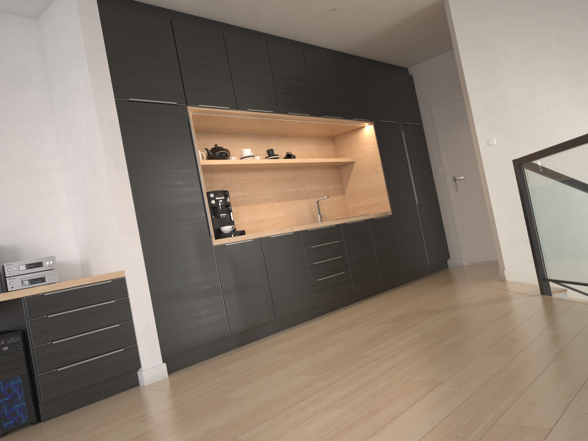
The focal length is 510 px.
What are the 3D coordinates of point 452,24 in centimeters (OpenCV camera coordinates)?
(148, -183, 476)

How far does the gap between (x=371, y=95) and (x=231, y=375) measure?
3.93 meters

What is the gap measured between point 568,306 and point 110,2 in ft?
12.1

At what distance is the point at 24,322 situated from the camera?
2.85 metres

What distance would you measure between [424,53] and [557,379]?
16.8ft

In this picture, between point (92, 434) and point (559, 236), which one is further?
point (559, 236)

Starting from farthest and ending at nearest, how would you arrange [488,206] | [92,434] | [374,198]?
[374,198], [488,206], [92,434]

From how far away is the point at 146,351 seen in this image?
10.9ft

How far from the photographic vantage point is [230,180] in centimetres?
489

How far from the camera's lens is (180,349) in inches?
138

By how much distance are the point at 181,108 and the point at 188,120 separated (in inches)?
3.9

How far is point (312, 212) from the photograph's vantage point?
5.70 m

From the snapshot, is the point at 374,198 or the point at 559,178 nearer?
the point at 559,178

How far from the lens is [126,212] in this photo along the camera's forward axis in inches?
133

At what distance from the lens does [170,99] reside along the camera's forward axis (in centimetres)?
380

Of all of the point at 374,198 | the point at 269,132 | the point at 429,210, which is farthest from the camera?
the point at 429,210

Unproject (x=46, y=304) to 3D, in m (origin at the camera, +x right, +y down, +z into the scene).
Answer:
(-1.42, 0.48, 2.92)

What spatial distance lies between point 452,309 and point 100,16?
326 cm

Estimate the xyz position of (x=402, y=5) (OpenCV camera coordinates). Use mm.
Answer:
(1022, -2019, 4781)

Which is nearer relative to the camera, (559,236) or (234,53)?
(559,236)

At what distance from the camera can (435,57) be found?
6544 millimetres

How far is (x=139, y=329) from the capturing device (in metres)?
3.30

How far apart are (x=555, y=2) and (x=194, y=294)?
13.9 feet
